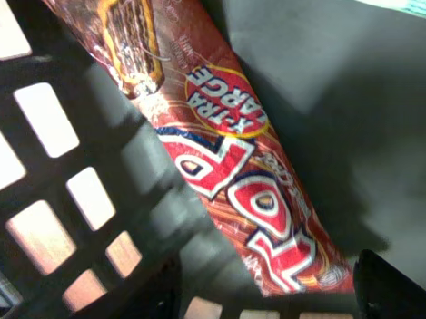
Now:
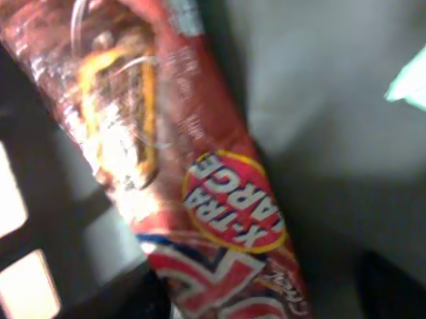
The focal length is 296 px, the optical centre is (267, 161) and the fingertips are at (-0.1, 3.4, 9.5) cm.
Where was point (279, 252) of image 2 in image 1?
[264, 136]
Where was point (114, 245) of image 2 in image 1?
[145, 162]
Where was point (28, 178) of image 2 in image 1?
[74, 111]
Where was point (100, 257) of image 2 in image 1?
[136, 172]
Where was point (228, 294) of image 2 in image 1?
[231, 171]
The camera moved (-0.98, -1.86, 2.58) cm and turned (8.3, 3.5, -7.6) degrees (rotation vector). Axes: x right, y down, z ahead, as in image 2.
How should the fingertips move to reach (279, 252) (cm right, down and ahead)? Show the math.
Match in image 1: (264, 136)
Lens distortion: small
Without the rotation = (264, 136) rotated by (-8.3, -3.5, 7.6) degrees = (246, 177)
Disparity in y = 177 − 252 = -75 px
Pixels from centre = 177 − 161 = 16 px
Depth = (focal length × move down − pixels from centre × move ahead) ÷ disparity = (296 × (-1.86) − 16 × 2.58) ÷ (-75) = (-550.56 − 41.28) ÷ (-75) = -591.84 ÷ (-75) = 7.9 cm
Right of the camera = (x − centre x) × depth ÷ focal length = (279 − 267) × 7.9 ÷ 296 = 0.3 cm
Down from the camera = (y − centre y) × depth ÷ focal length = (252 − 161) × 7.9 ÷ 296 = 2.4 cm
Offset = (right, down, depth) − fingertips = (0.3, 2.4, 7.9) − (-0.1, 3.4, 9.5) = (0.4, -1.0, -1.6) cm
If I closed now, would that point be between the fingertips? maybe
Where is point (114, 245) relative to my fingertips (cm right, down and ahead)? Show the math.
Match in image 1: (145, 162)
Lens distortion: small
Without the rotation = (145, 162) rotated by (-8.3, -3.5, 7.6) degrees = (120, 188)
Disparity in y = 188 − 245 = -57 px
Pixels from centre = 188 − 161 = 27 px
Depth = (focal length × move down − pixels from centre × move ahead) ÷ disparity = (296 × (-1.86) − 27 × 2.58) ÷ (-57) = (-550.56 − 69.66) ÷ (-57) = -620.22 ÷ (-57) = 10.9 cm
Right of the camera = (x − centre x) × depth ÷ focal length = (114 − 267) × 10.9 ÷ 296 = -5.6 cm
Down from the camera = (y − centre y) × depth ÷ focal length = (245 − 161) × 10.9 ÷ 296 = 3.1 cm
Offset = (right, down, depth) − fingertips = (-5.6, 3.1, 10.9) − (-0.1, 3.4, 9.5) = (-5.5, -0.3, 1.4) cm
If I closed now, would that point be between the fingertips? no
